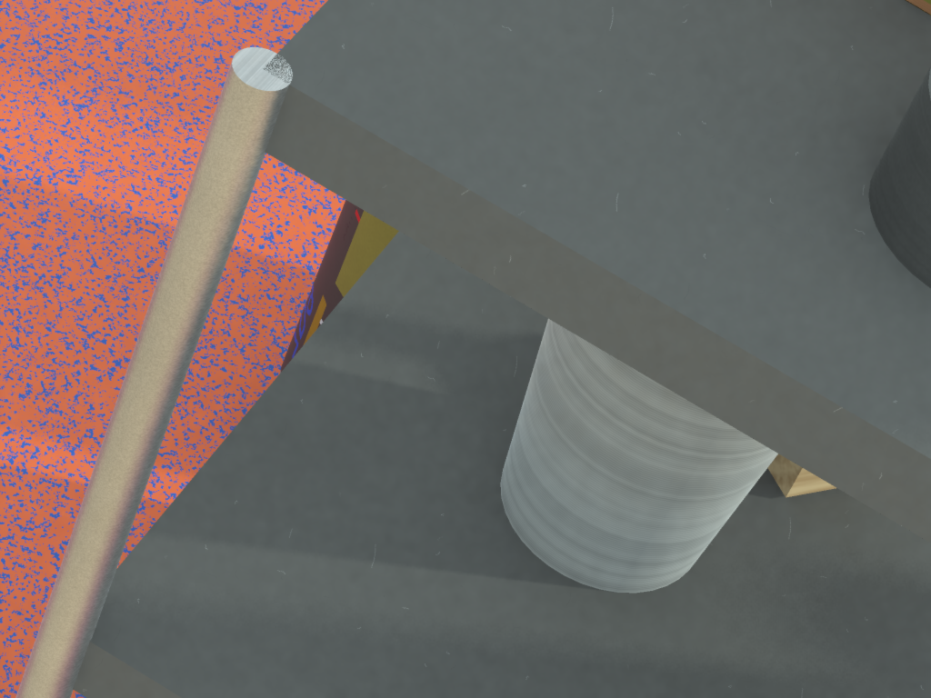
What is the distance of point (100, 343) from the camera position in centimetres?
105.0

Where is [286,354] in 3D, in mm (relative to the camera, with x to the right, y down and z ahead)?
(-56, 2, 1053)

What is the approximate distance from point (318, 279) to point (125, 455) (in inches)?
13.53

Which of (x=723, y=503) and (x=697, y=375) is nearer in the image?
(x=697, y=375)

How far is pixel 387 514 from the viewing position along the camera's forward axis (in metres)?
0.782

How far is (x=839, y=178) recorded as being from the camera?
2.108 feet

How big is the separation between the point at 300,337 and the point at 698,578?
0.877ft

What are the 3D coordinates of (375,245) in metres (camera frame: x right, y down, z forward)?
(-0.026, -0.030, 0.984)

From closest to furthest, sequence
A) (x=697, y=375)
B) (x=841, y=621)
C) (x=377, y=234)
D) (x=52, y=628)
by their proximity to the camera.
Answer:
(x=697, y=375), (x=52, y=628), (x=841, y=621), (x=377, y=234)

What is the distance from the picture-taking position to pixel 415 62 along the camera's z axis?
629mm

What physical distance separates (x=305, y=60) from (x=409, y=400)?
0.201 m

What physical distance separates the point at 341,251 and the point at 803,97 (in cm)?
36.2

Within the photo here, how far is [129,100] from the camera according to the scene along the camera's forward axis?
112.9 centimetres

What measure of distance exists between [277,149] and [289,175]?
1.655ft

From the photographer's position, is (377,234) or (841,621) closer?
(841,621)

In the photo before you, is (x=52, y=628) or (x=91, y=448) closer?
(x=52, y=628)

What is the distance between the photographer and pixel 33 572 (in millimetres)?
981

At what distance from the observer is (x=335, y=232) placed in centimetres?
101.2

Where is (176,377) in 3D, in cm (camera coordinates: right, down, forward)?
(-5.7, 0.6, 66.7)

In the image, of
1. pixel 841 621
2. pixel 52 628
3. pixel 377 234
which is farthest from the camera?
pixel 377 234

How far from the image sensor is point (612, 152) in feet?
2.060

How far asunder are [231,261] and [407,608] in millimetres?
345

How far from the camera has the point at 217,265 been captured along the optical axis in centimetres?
64.5
